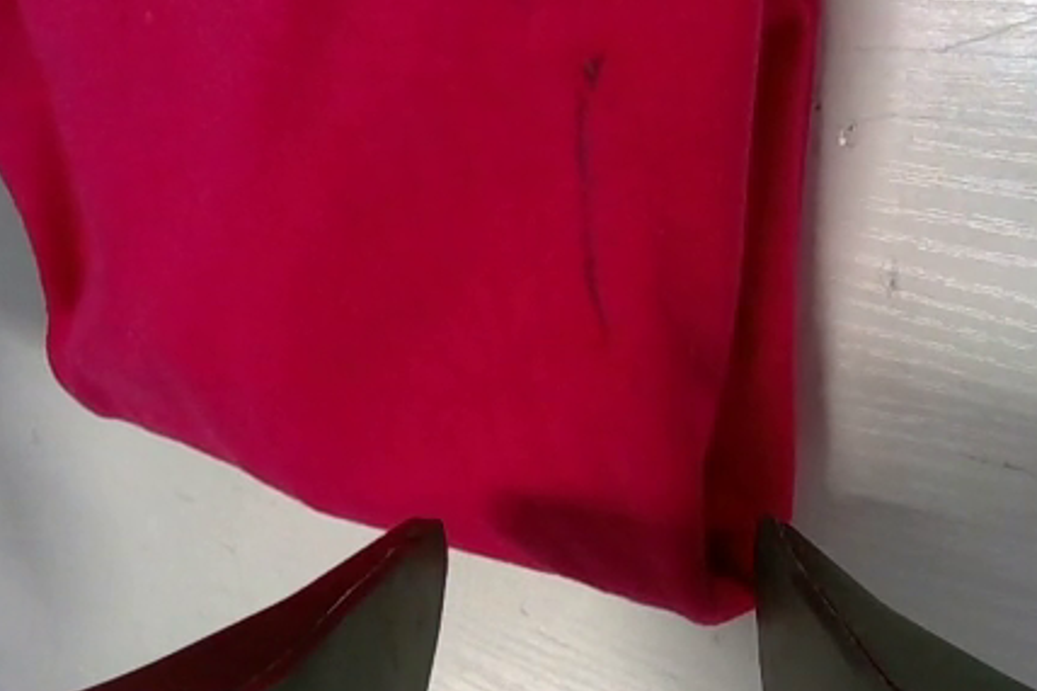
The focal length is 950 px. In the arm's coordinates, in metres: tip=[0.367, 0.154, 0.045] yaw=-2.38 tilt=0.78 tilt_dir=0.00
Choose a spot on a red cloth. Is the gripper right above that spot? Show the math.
Red cloth: pixel (398, 144)
Spot straight below the gripper: (637, 517)
Error right in the picture ~ -0.041 m
Error up in the picture ~ 0.058 m
Picture right, in the arm's axes = (cos(yaw), sin(yaw)) = (cos(-2.38), sin(-2.38)) = (-0.724, -0.690)
Picture up, in the arm's axes = (-sin(yaw), cos(yaw)) = (0.690, -0.724)
Move = error right * picture right + error up * picture up = -0.041 * (-0.724, -0.690) + 0.058 * (0.690, -0.724) = (0.070, -0.014) m
Target = tip + move = (0.367, 0.154) + (0.070, -0.014) = (0.437, 0.140) m
Distance to move = sqrt(0.070**2 + (-0.014)**2) = 0.071 m
Lined up (within 0.02 m)? 0.071 >= 0.02, so no
